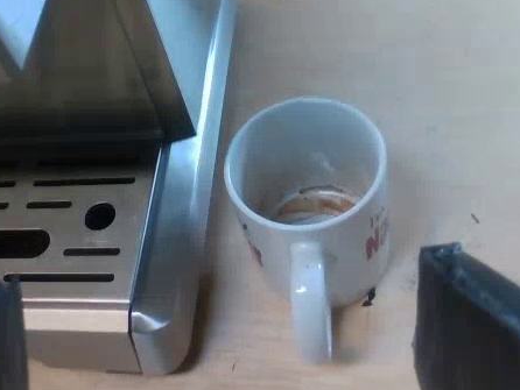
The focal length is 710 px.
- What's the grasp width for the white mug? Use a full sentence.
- To fit around the white mug, the fingers should spread 7.5 centimetres.
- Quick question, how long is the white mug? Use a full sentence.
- The object referred to as the white mug is roughly 12.2 centimetres long.
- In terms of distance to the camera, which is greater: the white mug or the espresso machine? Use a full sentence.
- Comparing how far the white mug and the espresso machine are from the camera, the farther is the white mug.
